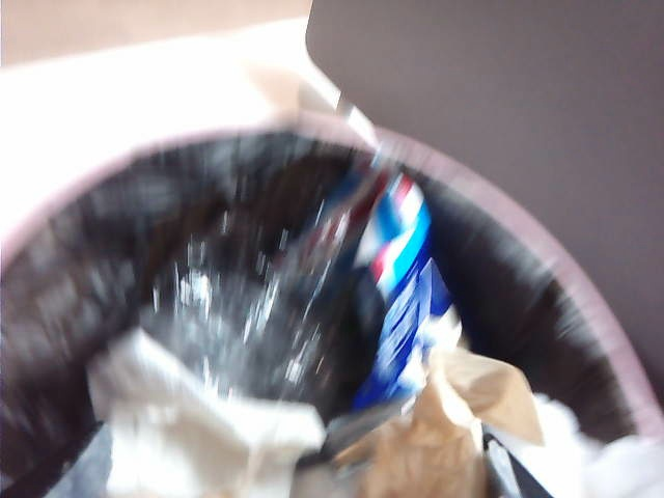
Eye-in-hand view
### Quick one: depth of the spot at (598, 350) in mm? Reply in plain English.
Close to 202 millimetres.

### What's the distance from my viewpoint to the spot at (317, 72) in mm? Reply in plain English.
The camera is 672 millimetres from the spot at (317, 72).

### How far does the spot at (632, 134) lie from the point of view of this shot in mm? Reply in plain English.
That's 407 millimetres.

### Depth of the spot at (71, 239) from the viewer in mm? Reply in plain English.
The camera is 165 millimetres from the spot at (71, 239).

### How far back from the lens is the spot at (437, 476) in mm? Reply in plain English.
About 84 millimetres.

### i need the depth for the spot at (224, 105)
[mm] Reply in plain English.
Looks like 627 millimetres.

